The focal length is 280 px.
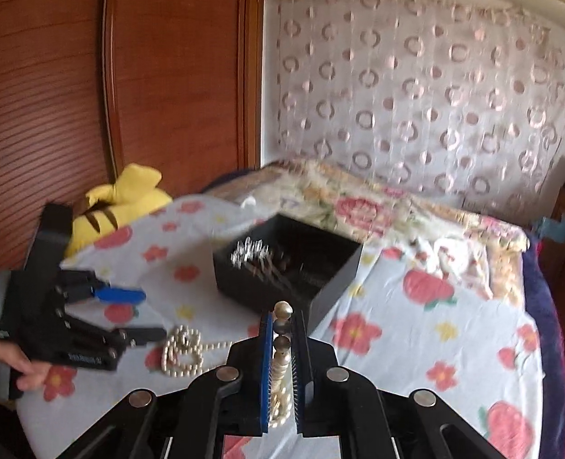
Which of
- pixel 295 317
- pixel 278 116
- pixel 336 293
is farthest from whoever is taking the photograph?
pixel 278 116

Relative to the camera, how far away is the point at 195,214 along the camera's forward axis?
50.7cm

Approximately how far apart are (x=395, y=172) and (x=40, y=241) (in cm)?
215.1

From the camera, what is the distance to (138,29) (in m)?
0.70

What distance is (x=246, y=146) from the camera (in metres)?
1.47

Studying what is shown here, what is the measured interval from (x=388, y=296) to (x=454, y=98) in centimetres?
185.6

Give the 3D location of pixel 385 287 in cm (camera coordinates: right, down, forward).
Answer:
(13.4, 7.3, 34.3)

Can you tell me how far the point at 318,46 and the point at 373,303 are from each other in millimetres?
2141

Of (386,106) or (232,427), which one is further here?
(386,106)

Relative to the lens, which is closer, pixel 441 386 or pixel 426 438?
pixel 426 438

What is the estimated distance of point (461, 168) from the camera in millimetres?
1688

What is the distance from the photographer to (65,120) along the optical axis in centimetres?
64.2

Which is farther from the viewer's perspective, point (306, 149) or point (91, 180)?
point (306, 149)

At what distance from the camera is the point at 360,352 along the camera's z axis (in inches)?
10.14

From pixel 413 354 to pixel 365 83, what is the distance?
201.4cm

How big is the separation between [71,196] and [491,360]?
110.9cm

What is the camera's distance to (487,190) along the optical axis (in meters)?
1.62

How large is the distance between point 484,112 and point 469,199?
0.66m

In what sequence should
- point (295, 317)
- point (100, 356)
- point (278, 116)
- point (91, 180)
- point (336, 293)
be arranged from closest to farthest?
point (295, 317) < point (100, 356) < point (336, 293) < point (91, 180) < point (278, 116)

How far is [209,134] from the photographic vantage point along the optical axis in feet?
3.96

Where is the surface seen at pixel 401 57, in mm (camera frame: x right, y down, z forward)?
(821, -1220, 1570)

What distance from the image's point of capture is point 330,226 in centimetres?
101.4

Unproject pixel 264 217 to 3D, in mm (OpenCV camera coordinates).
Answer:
(-31, -21, 497)
